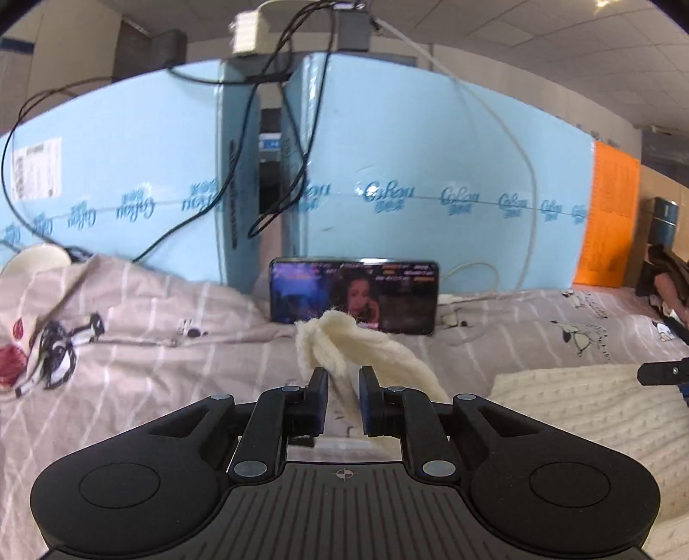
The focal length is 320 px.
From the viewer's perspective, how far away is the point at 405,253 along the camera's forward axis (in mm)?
330

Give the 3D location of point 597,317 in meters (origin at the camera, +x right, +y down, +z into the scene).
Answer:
(0.364, 0.030, 0.365)

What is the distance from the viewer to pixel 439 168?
1.005ft

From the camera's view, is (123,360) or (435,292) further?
(435,292)

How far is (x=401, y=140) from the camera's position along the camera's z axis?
0.930 ft

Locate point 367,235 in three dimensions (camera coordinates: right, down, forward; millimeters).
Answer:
(21, -59, 312)

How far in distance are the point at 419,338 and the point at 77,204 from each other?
0.407 metres

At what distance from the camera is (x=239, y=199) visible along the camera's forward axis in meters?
0.340

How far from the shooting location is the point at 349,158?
27.7 cm

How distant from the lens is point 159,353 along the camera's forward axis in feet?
0.780

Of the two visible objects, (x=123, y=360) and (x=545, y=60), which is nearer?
(x=123, y=360)

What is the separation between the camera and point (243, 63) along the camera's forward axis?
283mm

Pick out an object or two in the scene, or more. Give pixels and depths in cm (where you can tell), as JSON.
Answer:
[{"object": "bed", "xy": [151, 366], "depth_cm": 22.4}, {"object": "phone", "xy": [354, 296], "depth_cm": 30.0}, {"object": "cream knit", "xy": [370, 345]}]

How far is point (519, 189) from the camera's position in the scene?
1.140ft

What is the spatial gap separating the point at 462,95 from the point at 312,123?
0.168 m

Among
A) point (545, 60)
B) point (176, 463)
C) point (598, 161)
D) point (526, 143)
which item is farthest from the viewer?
point (545, 60)

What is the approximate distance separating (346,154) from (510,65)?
4709 millimetres

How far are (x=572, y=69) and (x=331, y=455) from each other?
4.797 metres
